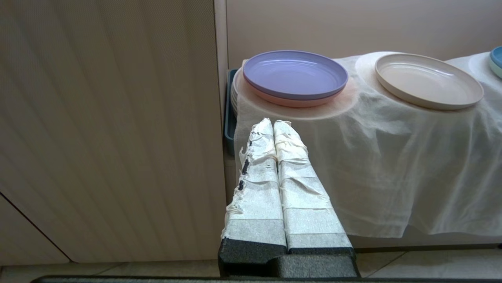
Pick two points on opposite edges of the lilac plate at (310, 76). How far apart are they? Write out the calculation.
True size ≈ 19.9 cm
Edges: (243, 73), (347, 78)
Apparent size = √((347 − 243)² + (78 − 73)²) = 104 px
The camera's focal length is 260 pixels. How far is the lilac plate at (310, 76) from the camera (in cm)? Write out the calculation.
Depth = focal length × true size / apparent size = 260 × 19.9 / 104 = 49.8 cm
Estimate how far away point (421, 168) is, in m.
0.465
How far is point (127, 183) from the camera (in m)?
0.460
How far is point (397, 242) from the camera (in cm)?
73.7
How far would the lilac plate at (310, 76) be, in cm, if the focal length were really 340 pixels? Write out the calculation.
Depth = focal length × true size / apparent size = 340 × 19.9 / 104 = 65.1 cm
